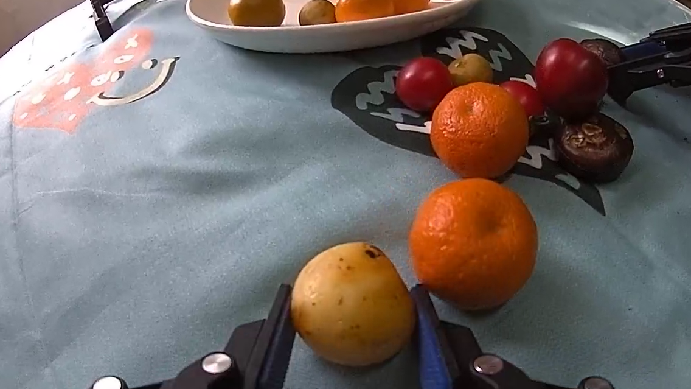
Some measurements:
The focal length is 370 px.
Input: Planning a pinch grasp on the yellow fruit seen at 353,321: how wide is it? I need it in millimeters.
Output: ~35 millimeters
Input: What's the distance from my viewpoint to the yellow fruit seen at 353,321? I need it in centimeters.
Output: ~9.9 centimeters
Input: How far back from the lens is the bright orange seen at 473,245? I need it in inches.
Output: ~4.3 inches
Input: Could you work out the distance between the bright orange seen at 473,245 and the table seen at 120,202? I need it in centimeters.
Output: ~16.9 centimeters
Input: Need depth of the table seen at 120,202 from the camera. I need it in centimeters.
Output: ~16.9 centimeters
